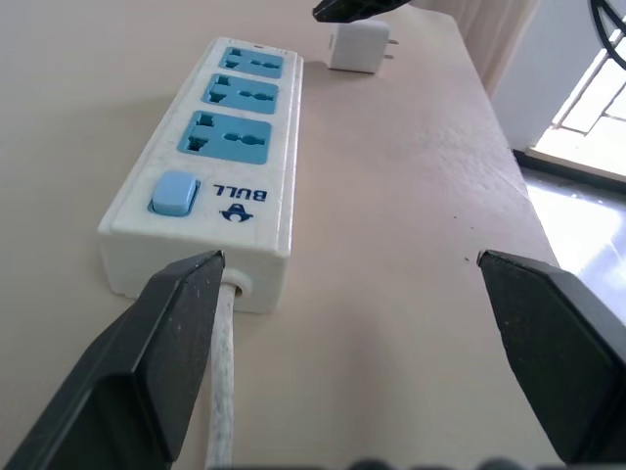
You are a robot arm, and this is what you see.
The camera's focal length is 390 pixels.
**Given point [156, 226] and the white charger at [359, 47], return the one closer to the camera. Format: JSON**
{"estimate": "point [156, 226]"}

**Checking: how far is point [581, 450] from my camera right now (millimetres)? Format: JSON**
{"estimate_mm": 65}

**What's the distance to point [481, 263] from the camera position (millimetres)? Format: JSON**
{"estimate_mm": 104}

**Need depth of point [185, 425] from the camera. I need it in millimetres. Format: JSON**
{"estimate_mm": 74}

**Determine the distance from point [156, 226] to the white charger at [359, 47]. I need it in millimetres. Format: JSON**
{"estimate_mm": 245}

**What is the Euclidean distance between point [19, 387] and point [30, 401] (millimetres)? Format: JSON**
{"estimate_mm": 5}

